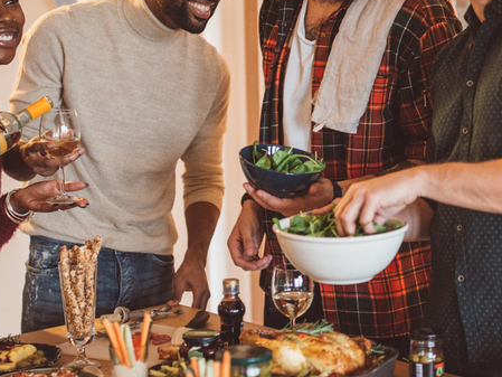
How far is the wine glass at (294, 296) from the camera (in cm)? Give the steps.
Opposite edges: (293, 268), (293, 328)
Real size ≈ 11.2 cm
Apparent size = 328 - 268 = 60 px
Focal length ≈ 1070 px
Distance = focal length × real size / apparent size = 1070 × 11.2 / 60 = 199.7 cm
